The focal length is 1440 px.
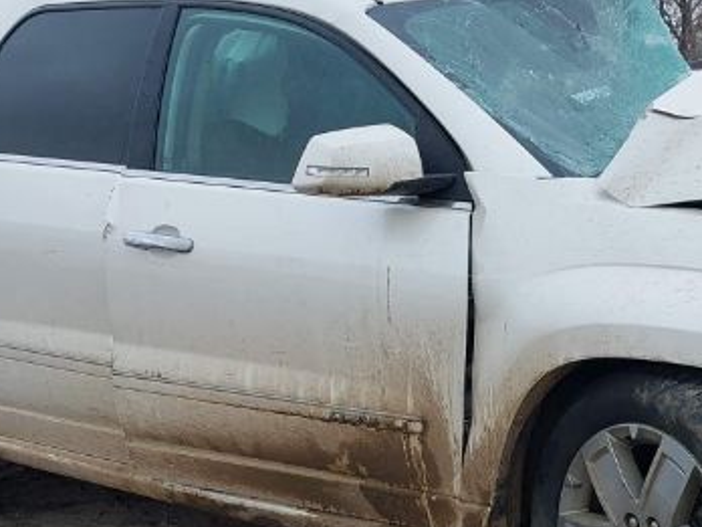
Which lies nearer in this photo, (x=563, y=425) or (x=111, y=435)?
(x=563, y=425)

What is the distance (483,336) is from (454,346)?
0.09 m

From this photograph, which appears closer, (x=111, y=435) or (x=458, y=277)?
(x=458, y=277)

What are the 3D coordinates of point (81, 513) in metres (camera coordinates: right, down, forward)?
(-1.04, 0.97, 5.68)

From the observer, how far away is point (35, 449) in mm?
4886

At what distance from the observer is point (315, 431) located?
12.9 ft

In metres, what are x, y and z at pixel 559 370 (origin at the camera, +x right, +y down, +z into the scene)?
(0.50, 0.26, 3.45)

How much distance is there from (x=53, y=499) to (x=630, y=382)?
3.20 m

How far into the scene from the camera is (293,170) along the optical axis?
409 cm

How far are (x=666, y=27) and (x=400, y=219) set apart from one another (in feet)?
5.19

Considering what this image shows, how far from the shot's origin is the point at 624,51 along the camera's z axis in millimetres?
4494

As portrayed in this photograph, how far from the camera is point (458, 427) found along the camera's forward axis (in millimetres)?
3652

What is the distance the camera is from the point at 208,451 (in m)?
4.24

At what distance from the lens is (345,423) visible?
3863 mm

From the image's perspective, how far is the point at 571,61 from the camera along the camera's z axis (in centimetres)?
425

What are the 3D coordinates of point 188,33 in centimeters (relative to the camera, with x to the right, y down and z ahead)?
(-47, -68, 445)

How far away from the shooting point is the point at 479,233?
3.63 m

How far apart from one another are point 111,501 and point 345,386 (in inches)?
88.5

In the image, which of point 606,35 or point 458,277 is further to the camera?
point 606,35

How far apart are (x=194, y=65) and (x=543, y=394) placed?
1.59 meters

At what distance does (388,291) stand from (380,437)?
0.39 meters
